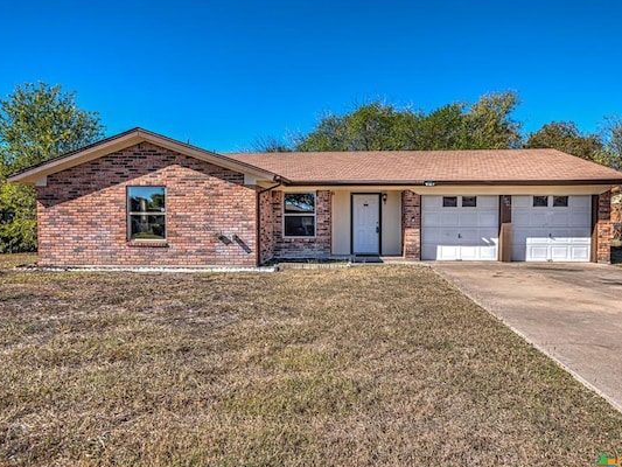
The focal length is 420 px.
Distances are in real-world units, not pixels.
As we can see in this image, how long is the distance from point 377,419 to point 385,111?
28.2 metres

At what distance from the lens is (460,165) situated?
49.6ft

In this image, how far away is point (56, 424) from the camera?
3.07 metres

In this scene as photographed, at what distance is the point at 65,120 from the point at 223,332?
1645cm

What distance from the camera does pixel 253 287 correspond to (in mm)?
8662

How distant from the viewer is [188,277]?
10110 millimetres

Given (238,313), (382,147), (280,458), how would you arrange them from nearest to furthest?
(280,458) → (238,313) → (382,147)

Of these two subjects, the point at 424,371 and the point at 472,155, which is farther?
the point at 472,155

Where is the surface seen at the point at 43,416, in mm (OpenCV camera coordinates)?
(-2006, 1375, 3195)

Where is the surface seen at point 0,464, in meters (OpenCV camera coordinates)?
(-1.90, 1.41, 2.60)

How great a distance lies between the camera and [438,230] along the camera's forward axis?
13.9 meters

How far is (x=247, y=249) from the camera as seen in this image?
38.0 ft

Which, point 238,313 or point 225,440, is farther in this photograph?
point 238,313

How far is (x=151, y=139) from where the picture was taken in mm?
11309

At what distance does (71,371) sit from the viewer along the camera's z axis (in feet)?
13.4

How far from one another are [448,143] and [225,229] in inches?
847

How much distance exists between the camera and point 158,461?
8.47ft

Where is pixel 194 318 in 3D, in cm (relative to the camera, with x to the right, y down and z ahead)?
(-171, 125, 621)

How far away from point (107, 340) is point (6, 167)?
53.4 ft

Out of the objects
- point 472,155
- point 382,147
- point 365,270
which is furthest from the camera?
point 382,147

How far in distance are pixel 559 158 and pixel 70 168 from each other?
1640cm

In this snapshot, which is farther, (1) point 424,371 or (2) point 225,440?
(1) point 424,371

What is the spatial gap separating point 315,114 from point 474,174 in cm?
1905
